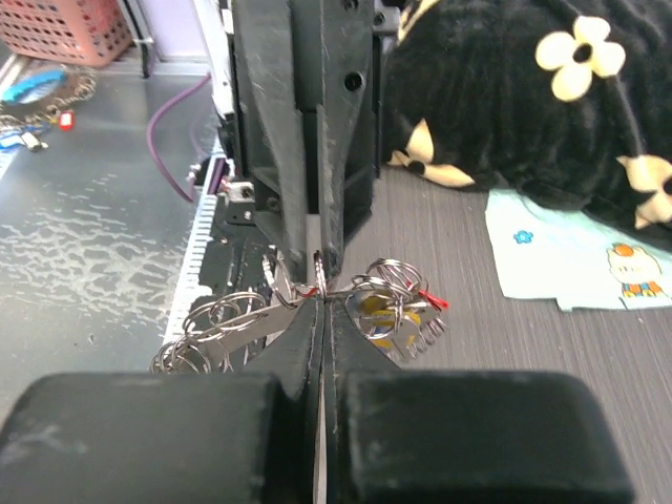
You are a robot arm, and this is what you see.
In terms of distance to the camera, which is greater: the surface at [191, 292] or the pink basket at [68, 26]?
The pink basket at [68, 26]
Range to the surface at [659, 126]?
About 49.5 cm
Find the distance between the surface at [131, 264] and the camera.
About 58.3 cm
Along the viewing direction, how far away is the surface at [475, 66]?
About 54.7 cm
